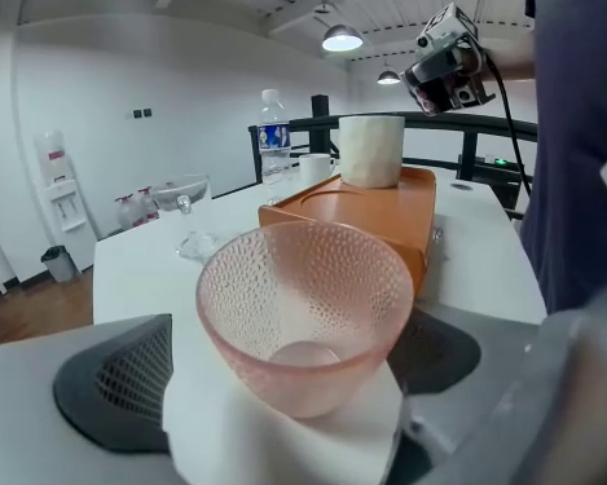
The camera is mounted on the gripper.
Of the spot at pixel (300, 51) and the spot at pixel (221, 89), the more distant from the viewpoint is the spot at pixel (300, 51).
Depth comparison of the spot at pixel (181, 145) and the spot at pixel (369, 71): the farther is the spot at pixel (369, 71).
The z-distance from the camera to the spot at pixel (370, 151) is 0.22 m.
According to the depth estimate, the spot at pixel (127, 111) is 1.32 m from the camera.
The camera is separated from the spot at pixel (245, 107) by 2.45 m.
